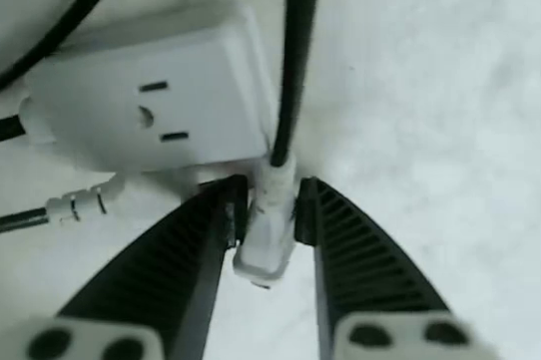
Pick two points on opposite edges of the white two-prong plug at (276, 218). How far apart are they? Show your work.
Physical span ≈ 1.2 cm
Opposite edges: (250, 212), (294, 223)
Span in the image = √((294 − 250)² + (223 − 212)²) = 45 px
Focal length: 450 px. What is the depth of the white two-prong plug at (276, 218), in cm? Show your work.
Depth = focal length × physical span ÷ span in the image = 450 × 1.2 ÷ 45 = 12.0 cm
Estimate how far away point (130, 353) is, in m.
0.071
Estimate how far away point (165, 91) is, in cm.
8.9
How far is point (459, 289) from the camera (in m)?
0.145
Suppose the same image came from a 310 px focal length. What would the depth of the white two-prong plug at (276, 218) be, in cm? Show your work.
Depth = focal length × physical span ÷ span in the image = 310 × 1.2 ÷ 45 = 8.3 cm
